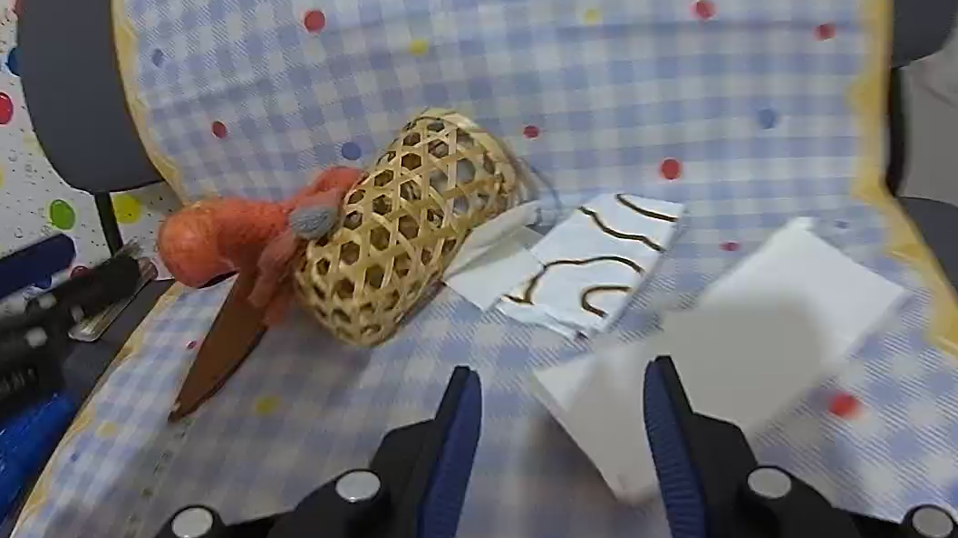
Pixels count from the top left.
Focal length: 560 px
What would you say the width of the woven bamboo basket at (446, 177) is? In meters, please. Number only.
0.069
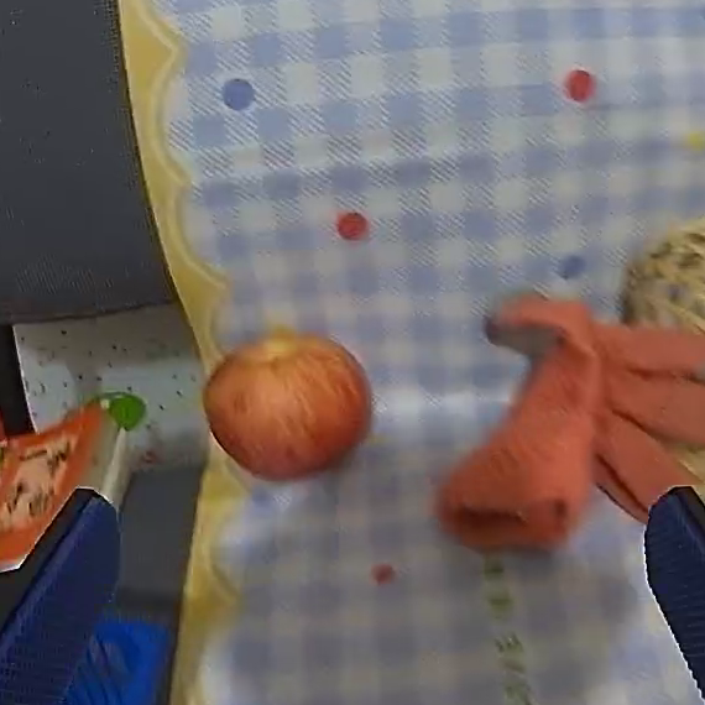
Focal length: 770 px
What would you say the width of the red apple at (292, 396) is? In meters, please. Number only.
0.077
